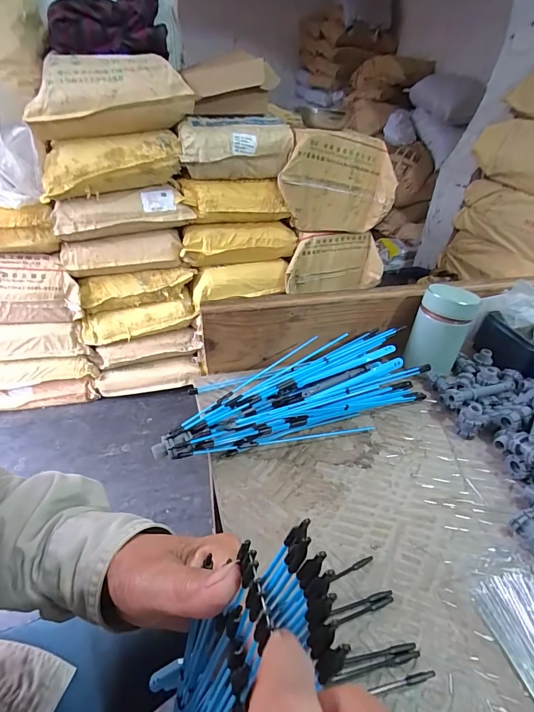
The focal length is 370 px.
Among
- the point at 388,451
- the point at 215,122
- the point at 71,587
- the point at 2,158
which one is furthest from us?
the point at 215,122

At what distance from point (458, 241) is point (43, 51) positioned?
76.89 inches

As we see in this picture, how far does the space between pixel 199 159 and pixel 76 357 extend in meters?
0.816

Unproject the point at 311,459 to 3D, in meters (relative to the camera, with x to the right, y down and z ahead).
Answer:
(0.045, 0.106, 0.377)

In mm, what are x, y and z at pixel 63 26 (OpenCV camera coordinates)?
(-571, -926, 1037)

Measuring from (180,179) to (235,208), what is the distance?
0.199m

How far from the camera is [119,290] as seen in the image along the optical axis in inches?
51.63

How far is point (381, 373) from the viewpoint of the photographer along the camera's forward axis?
1.447 ft

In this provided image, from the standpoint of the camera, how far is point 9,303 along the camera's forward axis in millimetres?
1179

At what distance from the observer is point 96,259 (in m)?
1.241

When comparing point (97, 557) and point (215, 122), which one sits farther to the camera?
point (215, 122)

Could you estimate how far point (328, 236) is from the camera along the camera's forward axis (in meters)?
1.403

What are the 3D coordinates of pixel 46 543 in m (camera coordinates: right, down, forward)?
(-0.140, 0.120, 0.235)

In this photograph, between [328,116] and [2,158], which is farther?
[328,116]

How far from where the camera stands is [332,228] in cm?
138.8

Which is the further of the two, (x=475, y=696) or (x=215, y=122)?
(x=215, y=122)

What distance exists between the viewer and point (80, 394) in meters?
1.436

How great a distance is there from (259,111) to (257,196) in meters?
0.269

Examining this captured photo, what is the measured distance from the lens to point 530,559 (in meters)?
0.302

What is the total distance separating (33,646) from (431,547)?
42.4 centimetres

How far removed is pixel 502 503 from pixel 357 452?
0.139m

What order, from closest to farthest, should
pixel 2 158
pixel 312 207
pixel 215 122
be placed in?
pixel 2 158 → pixel 215 122 → pixel 312 207

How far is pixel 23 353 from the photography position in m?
1.288
